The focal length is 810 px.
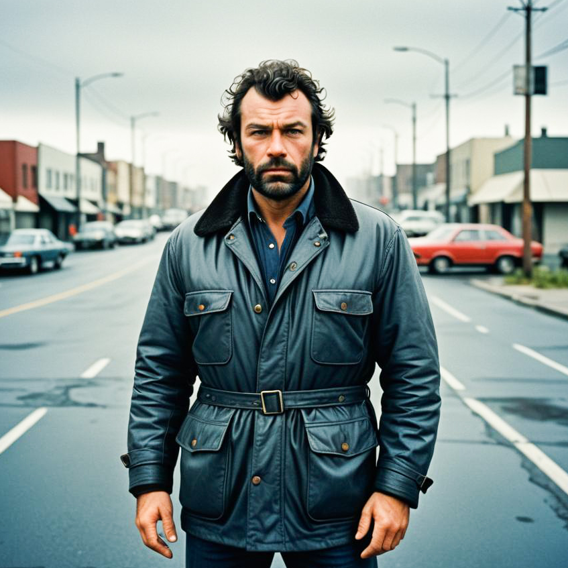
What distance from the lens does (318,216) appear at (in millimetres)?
2618

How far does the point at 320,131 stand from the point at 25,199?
1954 inches

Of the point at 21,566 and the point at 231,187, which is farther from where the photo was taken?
the point at 21,566

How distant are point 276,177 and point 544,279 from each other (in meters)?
21.2

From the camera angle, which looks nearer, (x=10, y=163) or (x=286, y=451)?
(x=286, y=451)

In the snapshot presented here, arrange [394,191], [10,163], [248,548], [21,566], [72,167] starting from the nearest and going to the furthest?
[248,548]
[21,566]
[10,163]
[72,167]
[394,191]

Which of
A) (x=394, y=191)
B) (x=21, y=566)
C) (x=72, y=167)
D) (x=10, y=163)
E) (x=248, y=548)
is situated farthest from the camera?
(x=394, y=191)

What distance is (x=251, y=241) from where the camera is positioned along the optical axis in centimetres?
265

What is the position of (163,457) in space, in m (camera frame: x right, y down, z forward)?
(-0.39, 0.56, 2.62)

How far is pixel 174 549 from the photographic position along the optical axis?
4.57 m

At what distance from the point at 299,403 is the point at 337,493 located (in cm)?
29

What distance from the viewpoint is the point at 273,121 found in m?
2.56

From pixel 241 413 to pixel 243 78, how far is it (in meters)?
1.09

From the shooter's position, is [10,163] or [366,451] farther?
[10,163]

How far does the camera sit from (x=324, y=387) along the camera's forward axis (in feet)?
8.15

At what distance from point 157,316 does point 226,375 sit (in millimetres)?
335

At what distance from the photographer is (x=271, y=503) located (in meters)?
2.45

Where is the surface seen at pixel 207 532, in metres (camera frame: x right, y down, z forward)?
(-0.23, 0.76, 2.49)

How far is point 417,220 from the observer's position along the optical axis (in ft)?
146

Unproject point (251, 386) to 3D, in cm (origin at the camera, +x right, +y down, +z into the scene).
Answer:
(-10, 31, 248)

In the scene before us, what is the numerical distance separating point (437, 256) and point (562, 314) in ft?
35.3

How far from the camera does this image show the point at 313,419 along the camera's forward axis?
7.98ft

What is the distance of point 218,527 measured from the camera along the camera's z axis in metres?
2.48
